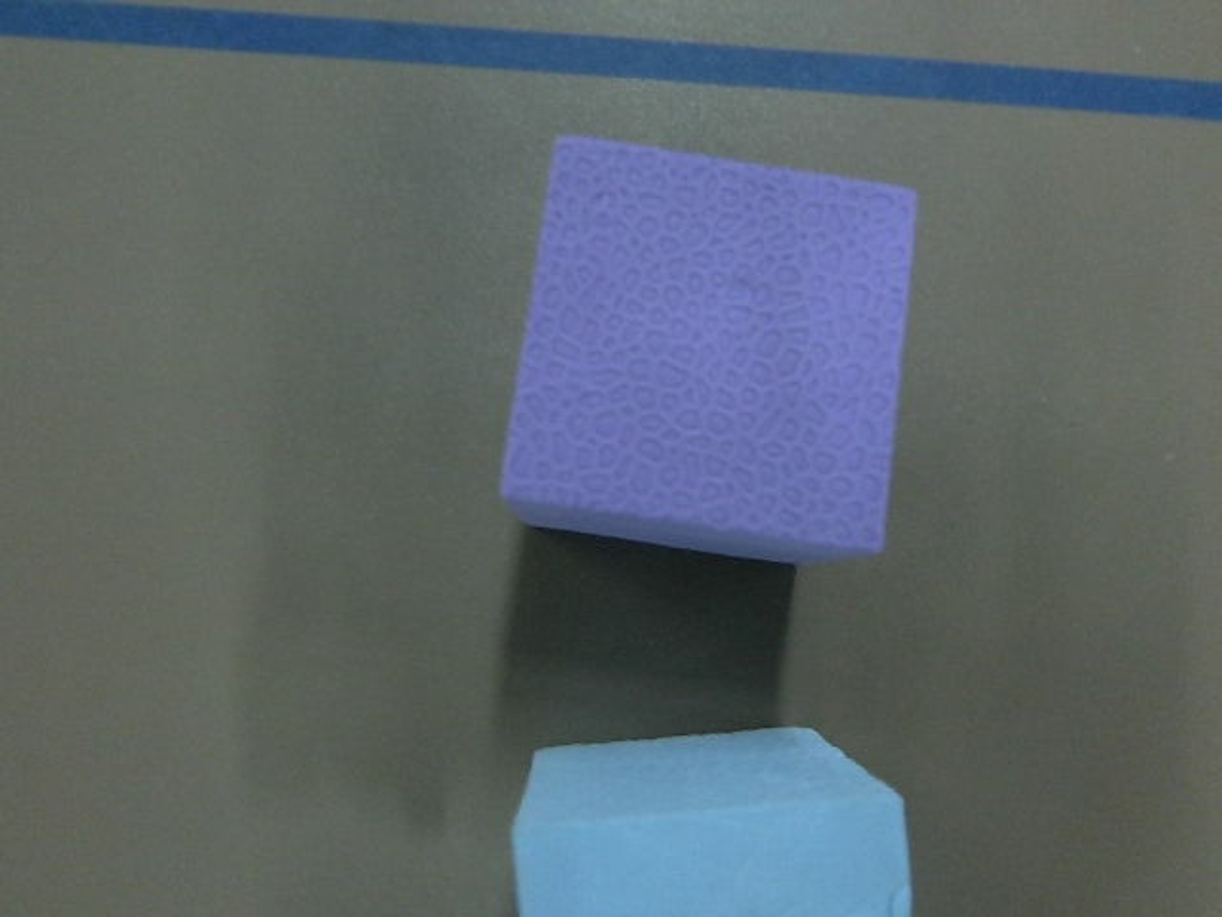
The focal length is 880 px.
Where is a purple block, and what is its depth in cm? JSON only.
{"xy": [716, 392], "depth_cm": 13.9}
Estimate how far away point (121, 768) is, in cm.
18.6
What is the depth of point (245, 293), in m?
0.201
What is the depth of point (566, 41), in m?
0.212
